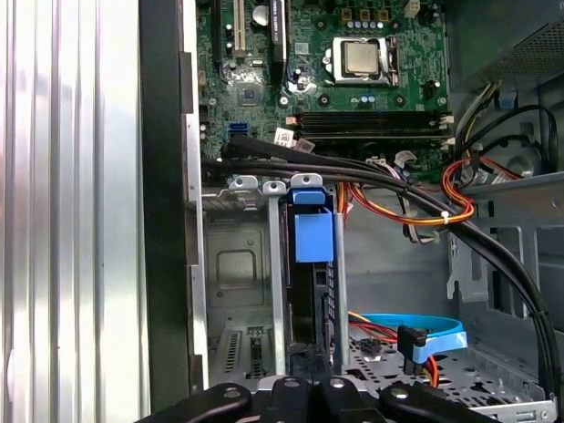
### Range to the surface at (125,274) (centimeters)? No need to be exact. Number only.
34

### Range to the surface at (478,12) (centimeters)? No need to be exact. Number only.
32

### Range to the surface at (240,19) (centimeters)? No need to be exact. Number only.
33

